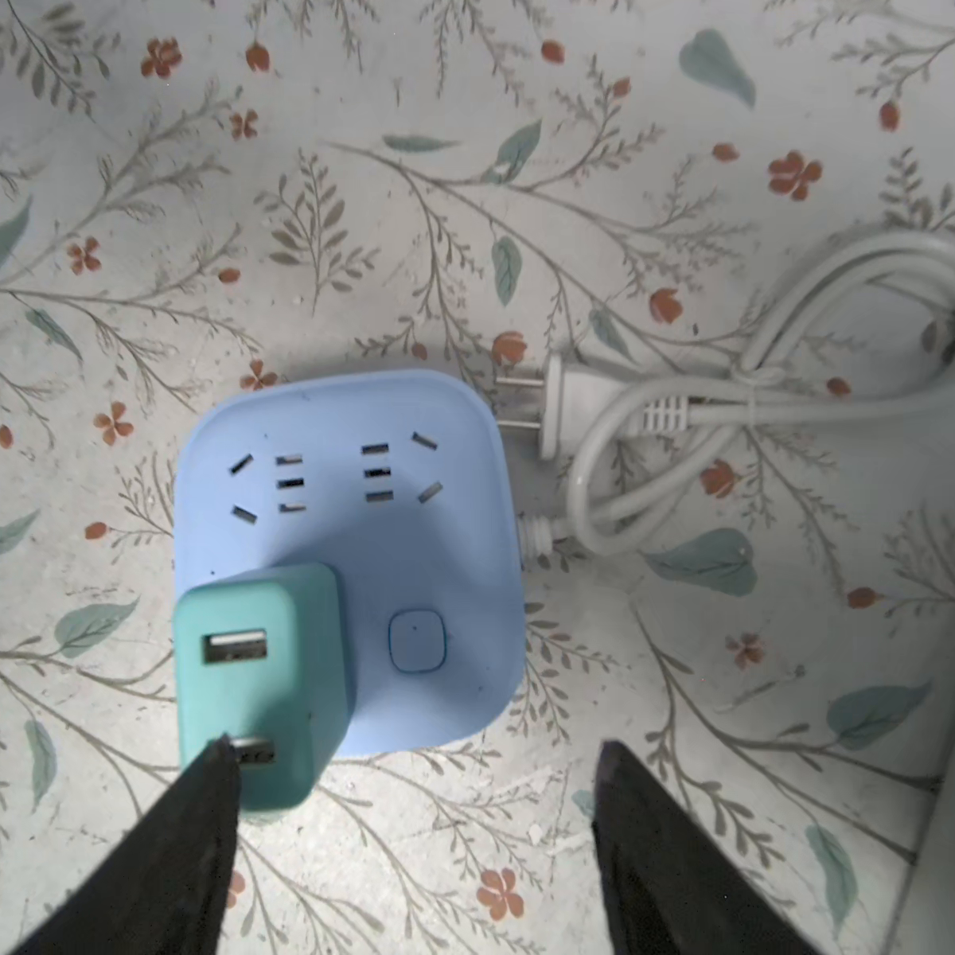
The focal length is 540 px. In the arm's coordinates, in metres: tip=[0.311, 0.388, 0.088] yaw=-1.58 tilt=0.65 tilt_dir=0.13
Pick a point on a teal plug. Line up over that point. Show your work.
Teal plug: pixel (251, 661)
Where the gripper would land: (429, 701)
Gap right in the picture ≈ -0.031 m
Gap up in the picture ≈ 0.017 m
Picture right, in the arm's axes = (cos(yaw), sin(yaw)) = (cos(-1.58), sin(-1.58)) = (-0.009, -1.000)
Picture up, in the arm's axes = (-sin(yaw), cos(yaw)) = (1.000, -0.009)
Move = gap right × picture right + gap up × picture up = -0.031 × (-0.009, -1.000) + 0.017 × (1.000, -0.009) = (0.017, 0.031) m
New position = tip + move = (0.311, 0.388) + (0.017, 0.031) = (0.328, 0.419) m
Length of the move = √(0.017² + 0.031²) = 0.035 m
Already lined up (within 0.02 m)? 0.035 ≥ 0.02, so no
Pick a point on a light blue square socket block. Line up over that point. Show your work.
Light blue square socket block: pixel (426, 512)
Where the gripper would land: (429, 701)
Gap right in the picture ≈ -0.001 m
Gap up in the picture ≈ 0.047 m
Picture right, in the arm's axes = (cos(yaw), sin(yaw)) = (cos(-1.58), sin(-1.58)) = (-0.009, -1.000)
Picture up, in the arm's axes = (-sin(yaw), cos(yaw)) = (1.000, -0.009)
Move = gap right × picture right + gap up × picture up = -0.001 × (-0.009, -1.000) + 0.047 × (1.000, -0.009) = (0.047, 0.001) m
New position = tip + move = (0.311, 0.388) + (0.047, 0.001) = (0.358, 0.389) m
Length of the move = √(0.047² + 0.001²) = 0.047 m
Already lined up (within 0.02 m)? 0.047 ≥ 0.02, so no
